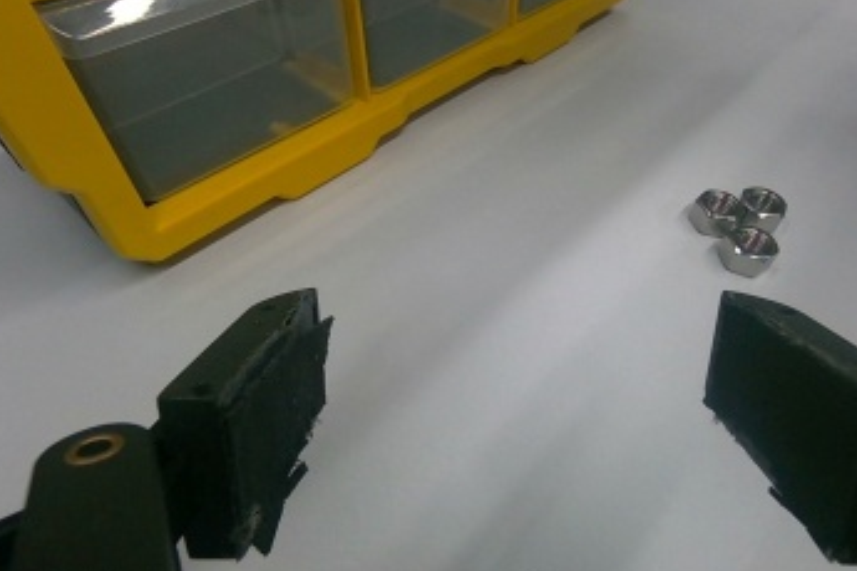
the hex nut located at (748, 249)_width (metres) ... 0.022
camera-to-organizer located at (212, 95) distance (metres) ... 0.219
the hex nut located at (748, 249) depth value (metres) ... 0.239
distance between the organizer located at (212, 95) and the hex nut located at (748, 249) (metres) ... 0.238
